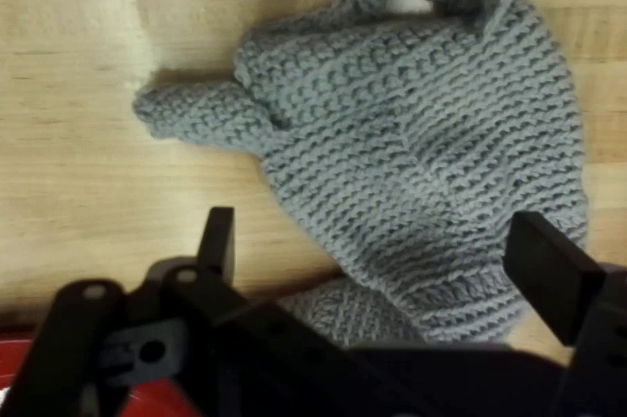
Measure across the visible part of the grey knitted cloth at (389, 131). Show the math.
Real size ~ 16.9 cm
Endpoints: (313, 12), (512, 324)
Size in pixels = sqrt((512 - 313)**2 + (324 - 12)**2) = 370 px
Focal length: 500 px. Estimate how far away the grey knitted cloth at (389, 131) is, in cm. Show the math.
Depth = focal length * real size / size in pixels = 500 * 16.9 / 370 = 22.8 cm
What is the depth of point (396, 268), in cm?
24.4
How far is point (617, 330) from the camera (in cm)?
9.1
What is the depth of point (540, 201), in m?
0.24
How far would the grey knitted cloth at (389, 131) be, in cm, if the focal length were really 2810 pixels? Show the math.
Depth = focal length * real size / size in pixels = 2810 * 16.9 / 370 = 128.3 cm
